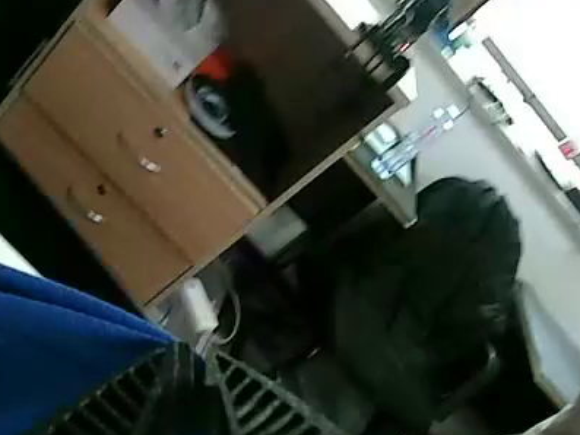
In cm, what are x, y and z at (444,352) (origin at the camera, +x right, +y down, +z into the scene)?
(51.6, 45.3, 222.8)

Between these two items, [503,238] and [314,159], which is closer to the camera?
[314,159]

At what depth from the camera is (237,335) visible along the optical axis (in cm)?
204.1

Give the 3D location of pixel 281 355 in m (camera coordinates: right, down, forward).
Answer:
(-0.027, 0.449, 2.121)

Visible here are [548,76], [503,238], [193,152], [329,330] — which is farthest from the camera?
[548,76]

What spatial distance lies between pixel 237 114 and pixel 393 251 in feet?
2.57

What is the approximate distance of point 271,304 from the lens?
226.9 centimetres

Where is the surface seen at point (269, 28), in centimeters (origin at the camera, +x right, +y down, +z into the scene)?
(-5.7, -50.1, 179.8)

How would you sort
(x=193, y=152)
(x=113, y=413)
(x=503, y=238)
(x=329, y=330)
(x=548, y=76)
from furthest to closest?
(x=548, y=76)
(x=503, y=238)
(x=329, y=330)
(x=193, y=152)
(x=113, y=413)

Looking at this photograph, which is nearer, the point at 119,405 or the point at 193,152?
the point at 119,405

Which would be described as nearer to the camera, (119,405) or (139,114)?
(119,405)

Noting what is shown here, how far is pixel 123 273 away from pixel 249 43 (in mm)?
721

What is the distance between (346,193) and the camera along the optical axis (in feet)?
7.46

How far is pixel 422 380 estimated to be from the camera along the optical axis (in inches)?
81.58

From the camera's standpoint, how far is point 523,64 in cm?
277.4

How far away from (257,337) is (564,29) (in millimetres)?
1700

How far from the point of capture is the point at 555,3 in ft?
8.79

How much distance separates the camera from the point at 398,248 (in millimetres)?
2268

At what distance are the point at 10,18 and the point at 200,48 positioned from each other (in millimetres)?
924

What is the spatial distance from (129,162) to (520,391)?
61.85 inches

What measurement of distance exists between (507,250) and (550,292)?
76.2cm

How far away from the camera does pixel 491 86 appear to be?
282.7 cm

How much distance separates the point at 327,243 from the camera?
232.6 cm
